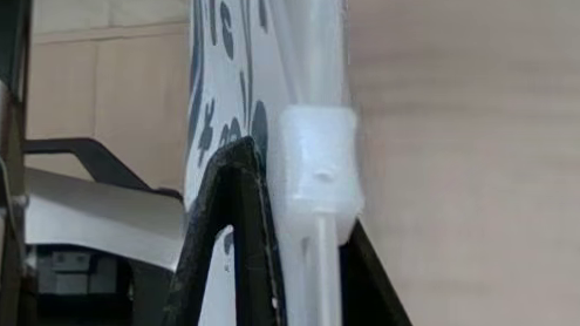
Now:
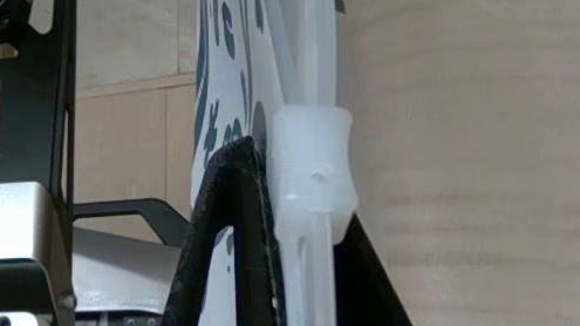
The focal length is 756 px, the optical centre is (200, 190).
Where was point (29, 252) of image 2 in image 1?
out of view
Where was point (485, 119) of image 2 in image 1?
out of view
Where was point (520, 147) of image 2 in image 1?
[479, 16]
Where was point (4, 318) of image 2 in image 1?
out of view
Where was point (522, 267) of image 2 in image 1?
[479, 115]
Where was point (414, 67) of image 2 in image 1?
out of view
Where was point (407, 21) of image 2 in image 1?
out of view
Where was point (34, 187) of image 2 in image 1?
out of view
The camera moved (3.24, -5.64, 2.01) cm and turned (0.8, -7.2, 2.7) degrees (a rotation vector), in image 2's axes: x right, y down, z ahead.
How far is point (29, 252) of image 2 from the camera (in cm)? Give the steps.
In image 1: out of view, so can't triangulate
Estimated depth ≈ 47.1 cm
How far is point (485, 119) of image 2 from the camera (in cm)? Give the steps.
In image 1: out of view, so can't triangulate
Estimated depth ≈ 27.2 cm
